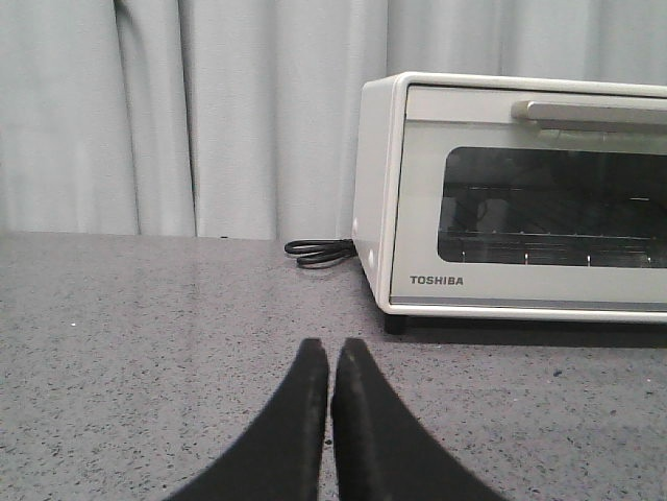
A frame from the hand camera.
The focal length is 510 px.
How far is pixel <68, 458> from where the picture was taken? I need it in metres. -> Approximately 0.265m.
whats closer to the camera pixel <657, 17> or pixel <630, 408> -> Pixel <630, 408>.
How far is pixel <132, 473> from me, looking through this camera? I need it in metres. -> Approximately 0.258m.
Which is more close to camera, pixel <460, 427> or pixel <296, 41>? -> Pixel <460, 427>.
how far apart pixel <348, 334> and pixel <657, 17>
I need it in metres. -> Approximately 0.611m.
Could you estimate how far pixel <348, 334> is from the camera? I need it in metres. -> Approximately 0.415m.
